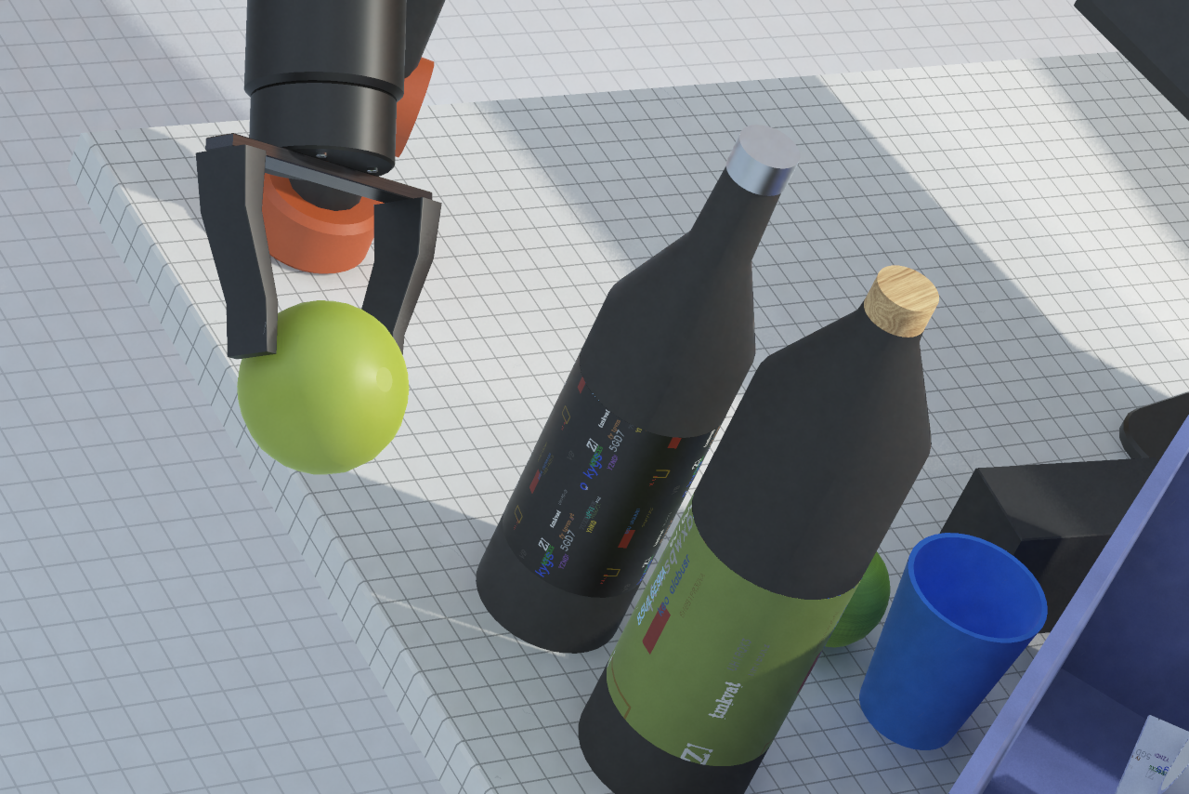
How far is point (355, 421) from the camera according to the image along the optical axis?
6.975 ft

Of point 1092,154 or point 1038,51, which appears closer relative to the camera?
point 1092,154

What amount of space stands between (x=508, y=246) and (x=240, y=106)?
3.591ft

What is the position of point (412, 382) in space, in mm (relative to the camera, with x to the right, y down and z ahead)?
(-93, -7, 2546)

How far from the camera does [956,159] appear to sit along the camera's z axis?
9.401 feet

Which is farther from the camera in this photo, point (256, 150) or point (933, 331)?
point (933, 331)

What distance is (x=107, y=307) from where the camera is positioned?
11.476 ft

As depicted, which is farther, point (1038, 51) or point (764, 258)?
point (1038, 51)

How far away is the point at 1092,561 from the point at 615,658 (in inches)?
12.13

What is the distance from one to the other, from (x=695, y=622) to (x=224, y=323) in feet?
1.16

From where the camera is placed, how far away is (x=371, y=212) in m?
2.58

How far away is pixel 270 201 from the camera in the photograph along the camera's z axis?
8.407 feet

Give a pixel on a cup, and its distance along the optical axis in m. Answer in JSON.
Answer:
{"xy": [948, 638], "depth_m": 2.415}

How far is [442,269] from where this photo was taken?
103.26 inches

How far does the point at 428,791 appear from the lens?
128.19 inches

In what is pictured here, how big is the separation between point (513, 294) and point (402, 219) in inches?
16.48

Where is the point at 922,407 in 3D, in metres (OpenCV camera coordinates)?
(0.149, 0.005, 2.249)

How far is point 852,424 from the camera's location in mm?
2227
